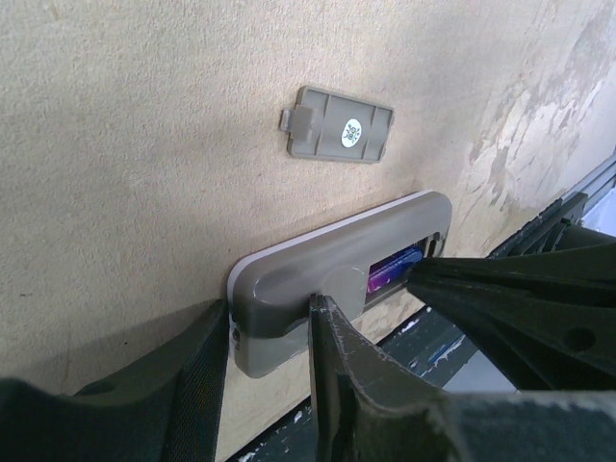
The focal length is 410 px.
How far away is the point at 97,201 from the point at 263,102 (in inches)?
2.28

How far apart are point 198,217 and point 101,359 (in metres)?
0.05

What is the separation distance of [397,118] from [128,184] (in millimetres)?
122

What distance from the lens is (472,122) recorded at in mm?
239

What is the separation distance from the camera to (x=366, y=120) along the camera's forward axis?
0.17 metres

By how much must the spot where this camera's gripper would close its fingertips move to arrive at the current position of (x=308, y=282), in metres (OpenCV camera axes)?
(0.012, -0.007, 0.003)

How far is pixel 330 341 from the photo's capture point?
0.345 ft

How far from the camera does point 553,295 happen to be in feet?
0.47

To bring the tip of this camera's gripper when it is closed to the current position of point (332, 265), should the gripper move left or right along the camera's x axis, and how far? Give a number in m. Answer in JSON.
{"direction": "right", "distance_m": 0.021}

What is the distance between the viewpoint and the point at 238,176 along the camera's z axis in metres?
0.13

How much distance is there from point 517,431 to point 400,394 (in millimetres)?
40

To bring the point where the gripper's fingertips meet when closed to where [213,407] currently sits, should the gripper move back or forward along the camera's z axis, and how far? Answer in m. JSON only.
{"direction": "back", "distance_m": 0.039}

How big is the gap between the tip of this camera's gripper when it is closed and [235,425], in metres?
0.07

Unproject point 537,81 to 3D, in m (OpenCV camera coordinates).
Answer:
(0.158, -0.103, 0.287)

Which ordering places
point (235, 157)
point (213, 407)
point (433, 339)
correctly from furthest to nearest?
point (433, 339) → point (235, 157) → point (213, 407)

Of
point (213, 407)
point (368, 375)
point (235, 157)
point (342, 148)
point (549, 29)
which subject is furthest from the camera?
point (549, 29)

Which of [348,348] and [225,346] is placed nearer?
[348,348]

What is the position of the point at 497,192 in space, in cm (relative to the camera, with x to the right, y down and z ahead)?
(14.0, -2.8, 31.0)

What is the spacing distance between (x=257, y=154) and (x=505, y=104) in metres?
0.20

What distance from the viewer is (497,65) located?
0.23 meters

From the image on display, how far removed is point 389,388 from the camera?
0.07 meters

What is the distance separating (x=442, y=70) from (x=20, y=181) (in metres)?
0.18

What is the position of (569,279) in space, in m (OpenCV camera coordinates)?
(0.087, 0.016, 0.139)

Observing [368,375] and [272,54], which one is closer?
[368,375]

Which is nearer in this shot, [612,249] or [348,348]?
[348,348]

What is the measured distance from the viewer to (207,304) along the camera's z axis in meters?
0.14

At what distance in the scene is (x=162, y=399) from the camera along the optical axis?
6.7cm
